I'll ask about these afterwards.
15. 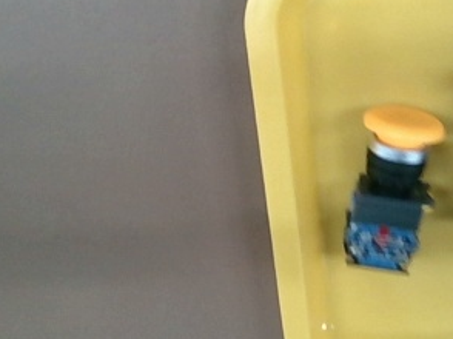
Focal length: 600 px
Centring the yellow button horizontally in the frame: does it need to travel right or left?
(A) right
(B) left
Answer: B
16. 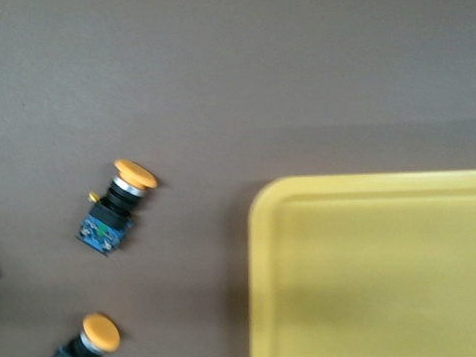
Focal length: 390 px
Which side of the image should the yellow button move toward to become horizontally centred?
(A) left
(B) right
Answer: B
